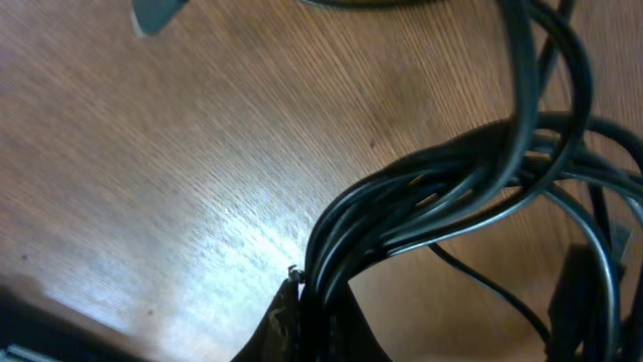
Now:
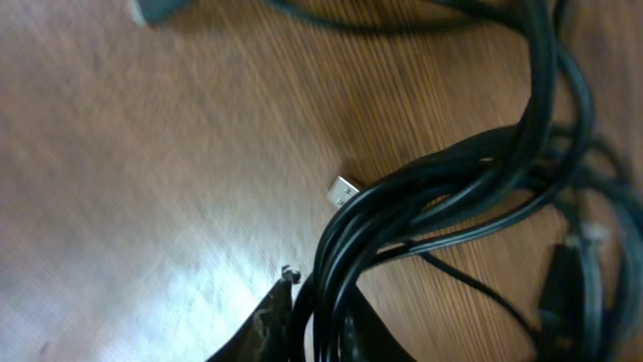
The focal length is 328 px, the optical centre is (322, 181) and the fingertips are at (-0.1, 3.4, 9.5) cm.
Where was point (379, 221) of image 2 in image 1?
[365, 223]
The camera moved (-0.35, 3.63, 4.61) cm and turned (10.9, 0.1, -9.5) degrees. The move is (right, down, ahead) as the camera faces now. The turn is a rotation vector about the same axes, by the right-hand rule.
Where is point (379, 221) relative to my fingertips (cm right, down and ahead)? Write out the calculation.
In image 1: (365, 223)
Lens distortion: small
With the camera's turn undone = (365, 223) rotated by (-10.9, -0.1, 9.5) degrees = (353, 295)
Parallax in y = 295 − 221 = 74 px
Pixels from centre = 295 − 181 = 114 px
Depth = (focal length × move down − pixels from centre × move ahead) ÷ parallax = (328 × 3.63 − 114 × 4.61) ÷ 74 = (1190.64 − 525.54) ÷ 74 = 665.1 ÷ 74 = 9.0 cm
Right of the camera = (x − centre x) × depth ÷ focal length = (379 − 322) × 9.0 ÷ 328 = 1.6 cm
Down from the camera = (y − centre y) × depth ÷ focal length = (221 − 181) × 9.0 ÷ 328 = 1.1 cm
Offset = (right, down, depth) − fingertips = (1.6, 1.1, 9.0) − (-0.1, 3.4, 9.5) = (1.7, -2.3, -0.5) cm
Between the fingers? no
